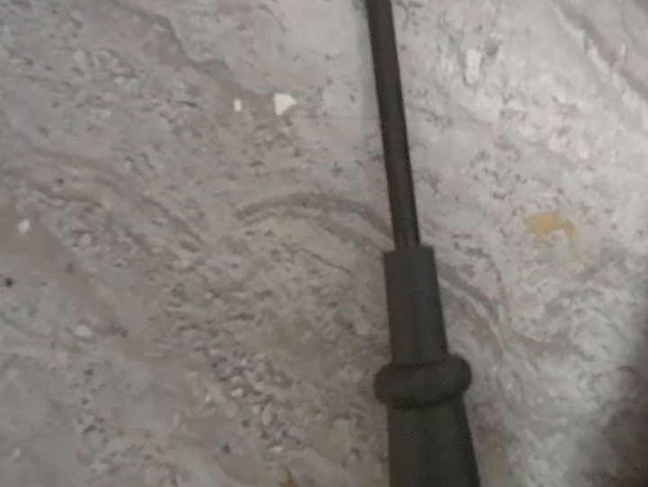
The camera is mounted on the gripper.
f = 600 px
Query: How far is the spot at pixel (x=641, y=363) from me, looking through this camera (inches)?
Result: 4.1 inches
Query: Report the depth value at the spot at pixel (x=289, y=264). (Unit: inches)
Result: 4.3 inches
Query: I want to know how far the spot at pixel (x=582, y=114) is from the spot at pixel (x=641, y=363). (Unit: inches)
Result: 1.8 inches
Query: What's the z-distance of the spot at pixel (x=582, y=114) from the camera (inches)?
Result: 4.1 inches
Query: Guess how far the spot at pixel (x=579, y=150) is from the lens. (Unit: inches)
Result: 4.1 inches
